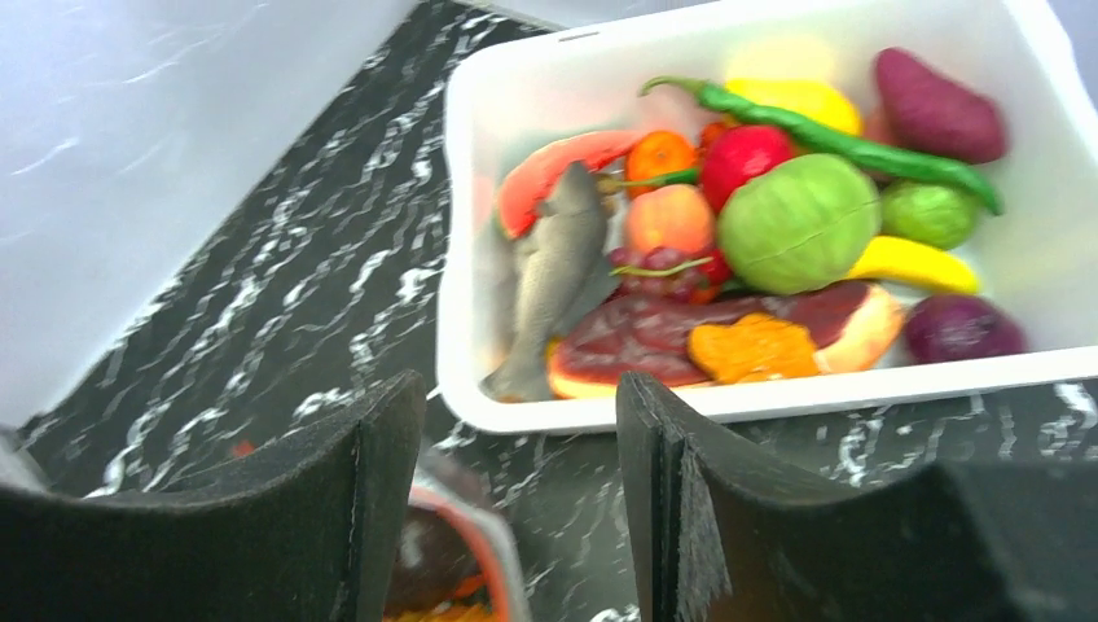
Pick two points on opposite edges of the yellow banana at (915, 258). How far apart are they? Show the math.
Actual size ≈ 3.2 cm
Edges: (912, 284), (918, 243)
Size in the image = √((918 - 912)² + (284 - 243)²) = 41 px
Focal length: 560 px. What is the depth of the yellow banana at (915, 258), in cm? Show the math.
Distance from the camera = focal length · actual size / size in the image = 560 · 3.2 / 41 = 43.7 cm
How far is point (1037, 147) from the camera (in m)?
0.37
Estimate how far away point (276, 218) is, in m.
0.62
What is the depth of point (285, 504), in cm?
6.7
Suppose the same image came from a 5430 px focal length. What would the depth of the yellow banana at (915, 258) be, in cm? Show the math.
Distance from the camera = focal length · actual size / size in the image = 5430 · 3.2 / 41 = 423.8 cm
